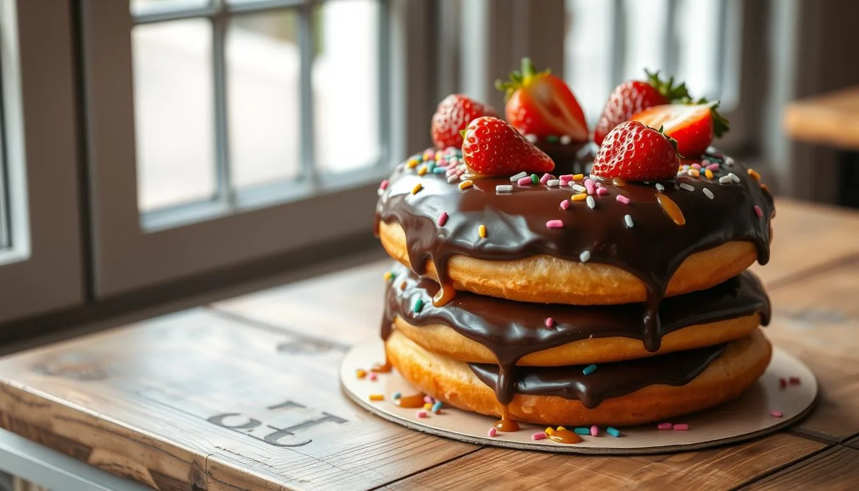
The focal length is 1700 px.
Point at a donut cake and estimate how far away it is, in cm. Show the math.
Location: (574, 262)
Opposite edges: (382, 245), (764, 262)
Apparent size = √((764 - 382)² + (262 - 245)²) = 382 px
Real size ≈ 14.9 cm
Distance = focal length · real size / apparent size = 1700 · 14.9 / 382 = 66.3 cm
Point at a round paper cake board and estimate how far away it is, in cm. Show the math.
Location: (629, 443)
Opposite edges: (344, 391), (804, 415)
Apparent size = √((804 - 344)² + (415 - 391)²) = 461 px
Real size ≈ 18.5 cm
Distance = focal length · real size / apparent size = 1700 · 18.5 / 461 = 68.2 cm
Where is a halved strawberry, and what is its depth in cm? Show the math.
Location: (542, 104)
Opposite edges: (496, 80), (587, 136)
Apparent size = √((587 - 496)² + (136 - 80)²) = 107 px
Real size ≈ 4.6 cm
Distance = focal length · real size / apparent size = 1700 · 4.6 / 107 = 73.1 cm
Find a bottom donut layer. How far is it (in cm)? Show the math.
Location: (574, 412)
Opposite edges: (388, 360), (746, 388)
Apparent size = √((746 - 388)² + (388 - 360)²) = 359 px
Real size ≈ 14.3 cm
Distance = focal length · real size / apparent size = 1700 · 14.3 / 359 = 67.7 cm
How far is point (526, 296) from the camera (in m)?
0.650
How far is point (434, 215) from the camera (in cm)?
66.6
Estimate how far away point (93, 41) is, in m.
0.922
